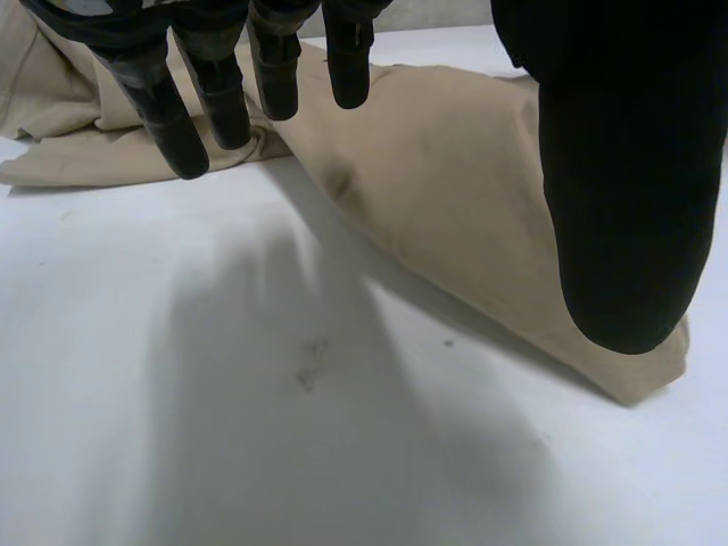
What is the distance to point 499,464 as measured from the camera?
20.9 cm

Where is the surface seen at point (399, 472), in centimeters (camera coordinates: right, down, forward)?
(1.6, 9.1, 20.6)

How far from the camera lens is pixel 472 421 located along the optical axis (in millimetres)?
225

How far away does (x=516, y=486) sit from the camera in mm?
202

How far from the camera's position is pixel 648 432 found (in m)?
0.22

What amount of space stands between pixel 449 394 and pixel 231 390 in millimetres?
115

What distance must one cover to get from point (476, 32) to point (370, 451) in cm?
71.2

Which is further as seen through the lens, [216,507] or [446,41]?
[446,41]

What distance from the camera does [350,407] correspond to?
0.23 m

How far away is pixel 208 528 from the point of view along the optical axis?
0.617ft

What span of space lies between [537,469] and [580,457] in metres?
0.02

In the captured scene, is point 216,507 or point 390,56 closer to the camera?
point 216,507

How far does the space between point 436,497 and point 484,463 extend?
1.14 inches

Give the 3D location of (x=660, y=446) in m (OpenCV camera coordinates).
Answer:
(0.145, 0.083, 0.217)

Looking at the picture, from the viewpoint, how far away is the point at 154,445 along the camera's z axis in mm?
213

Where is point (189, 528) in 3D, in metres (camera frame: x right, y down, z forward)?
(-0.075, 0.107, 0.188)

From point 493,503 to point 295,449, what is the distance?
0.09 meters

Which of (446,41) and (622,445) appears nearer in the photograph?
(622,445)

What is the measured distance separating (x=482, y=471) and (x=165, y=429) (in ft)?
0.51

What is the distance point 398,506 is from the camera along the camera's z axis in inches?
7.69

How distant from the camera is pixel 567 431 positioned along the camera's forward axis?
0.728ft
